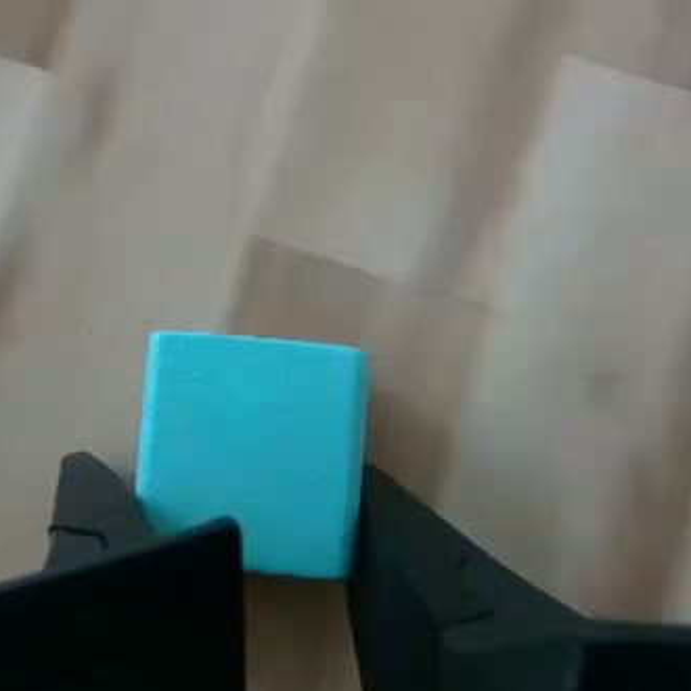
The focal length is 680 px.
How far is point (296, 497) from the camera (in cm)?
9.0
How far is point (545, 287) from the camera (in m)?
0.117
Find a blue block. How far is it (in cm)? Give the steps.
Pixel: (252, 430)
Edges: (141, 444), (360, 464)
Apparent span = √((360 − 141)² + (464 − 444)²) = 220 px
True span ≈ 3.0 cm
Distance = focal length × true span ÷ apparent span = 680 × 3.0 ÷ 220 = 9.3 cm
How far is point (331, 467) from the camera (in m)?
0.091
